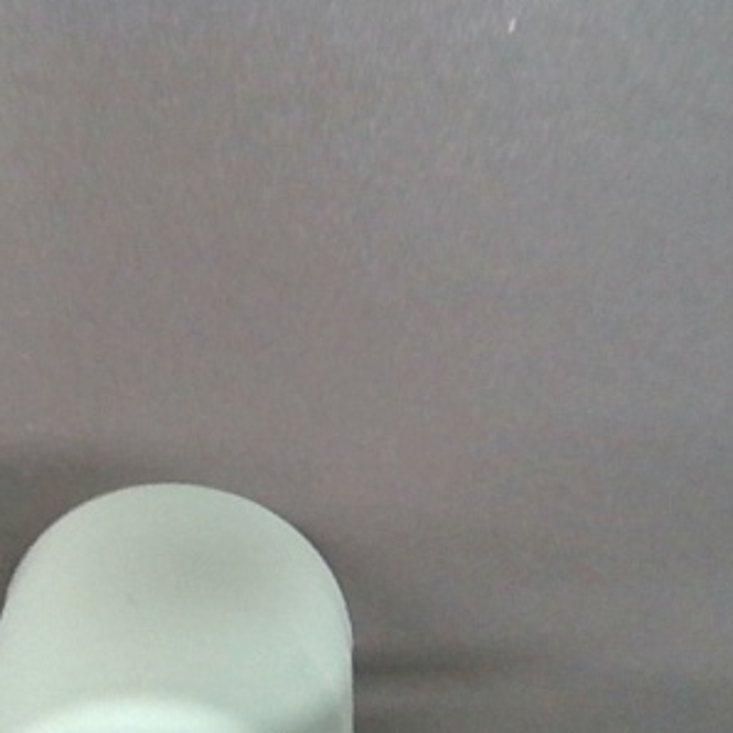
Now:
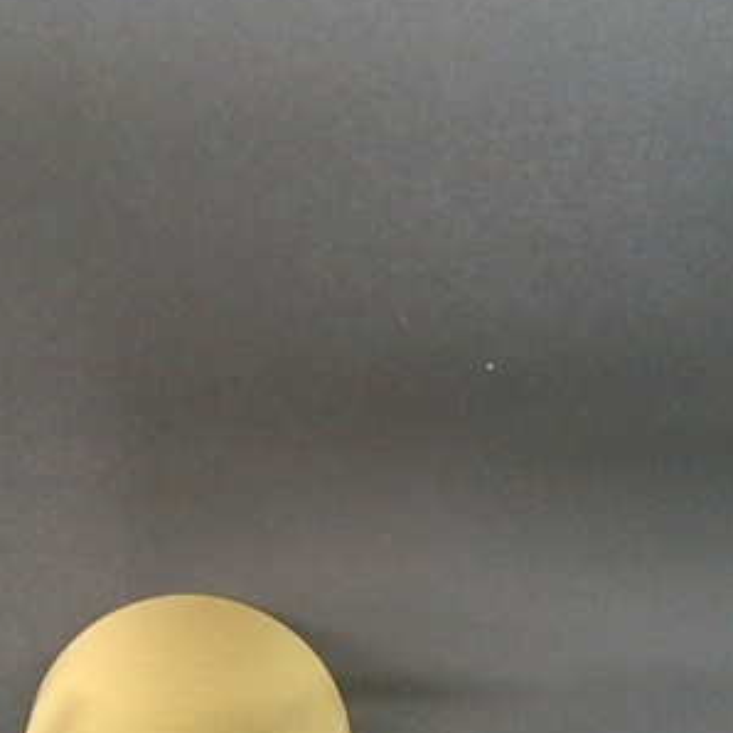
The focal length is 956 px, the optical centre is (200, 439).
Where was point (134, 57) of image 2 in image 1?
out of view
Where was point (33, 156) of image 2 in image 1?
out of view
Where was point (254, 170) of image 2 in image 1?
out of view
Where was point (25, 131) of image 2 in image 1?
out of view
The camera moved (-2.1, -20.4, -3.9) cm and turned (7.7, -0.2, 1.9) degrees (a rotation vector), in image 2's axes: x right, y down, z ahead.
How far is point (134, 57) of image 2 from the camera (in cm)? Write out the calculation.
Match in image 1: out of view, so can't triangulate
Depth by eye ≈ 22.2 cm
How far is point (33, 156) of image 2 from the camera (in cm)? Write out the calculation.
Match in image 1: out of view, so can't triangulate
Depth by eye ≈ 22.3 cm
